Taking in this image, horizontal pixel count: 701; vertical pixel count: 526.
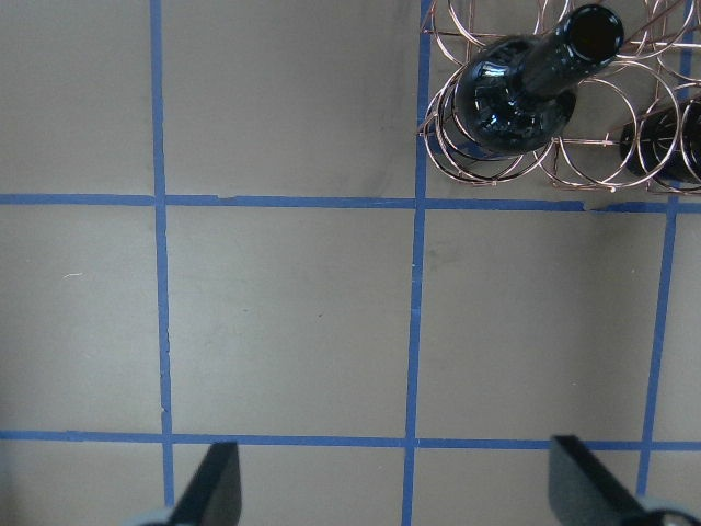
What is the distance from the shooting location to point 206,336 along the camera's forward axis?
1.619 ft

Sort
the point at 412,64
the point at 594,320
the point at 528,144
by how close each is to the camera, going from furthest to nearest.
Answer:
the point at 594,320, the point at 412,64, the point at 528,144

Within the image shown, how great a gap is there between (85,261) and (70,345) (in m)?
0.087

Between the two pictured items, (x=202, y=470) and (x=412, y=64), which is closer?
(x=202, y=470)

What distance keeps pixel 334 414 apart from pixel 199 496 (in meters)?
0.403

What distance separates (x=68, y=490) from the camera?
0.518m

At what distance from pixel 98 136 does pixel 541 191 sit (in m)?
0.414

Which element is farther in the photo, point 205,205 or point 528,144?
point 205,205

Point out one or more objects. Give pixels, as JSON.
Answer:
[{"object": "basket", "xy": [515, 164]}]

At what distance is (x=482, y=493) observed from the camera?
0.516 m

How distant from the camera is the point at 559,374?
497 millimetres

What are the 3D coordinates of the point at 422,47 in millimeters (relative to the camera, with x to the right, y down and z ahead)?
(59, -190, 454)

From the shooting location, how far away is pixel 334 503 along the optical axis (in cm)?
51.8

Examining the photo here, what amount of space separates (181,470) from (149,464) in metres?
0.033

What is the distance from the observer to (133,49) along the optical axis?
45.5 cm

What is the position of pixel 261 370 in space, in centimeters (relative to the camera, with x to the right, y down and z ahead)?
(-9.4, 11.0, 49.8)

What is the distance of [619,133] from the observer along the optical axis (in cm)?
46.2

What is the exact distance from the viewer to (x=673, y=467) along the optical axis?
1.674 ft
